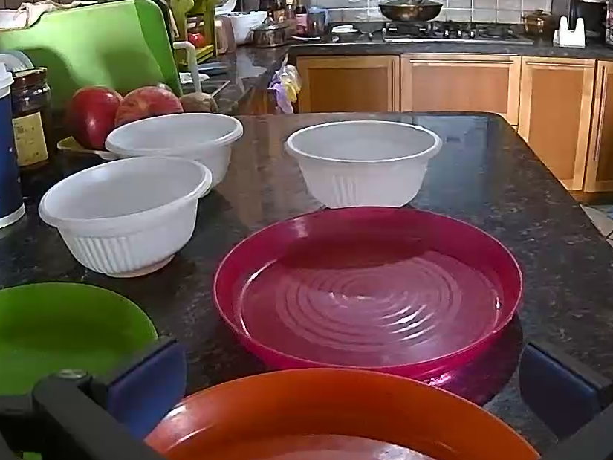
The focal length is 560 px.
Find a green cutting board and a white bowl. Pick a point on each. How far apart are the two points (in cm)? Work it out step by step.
Green cutting board: pixel (111, 44), depth ~ 71.2 cm
White bowl: pixel (371, 178), depth ~ 41.4 cm
Difference in the image plane ~ 42.0 cm
Depth difference = 71.2 - 41.4 = 29.8 cm
Distance = sqrt(difference in the image plane**2 + depth difference**2) = sqrt(42.0**2 + 29.8**2) = 51.5 cm
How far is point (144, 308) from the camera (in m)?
0.337
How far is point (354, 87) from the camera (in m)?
2.637
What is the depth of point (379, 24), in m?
2.949
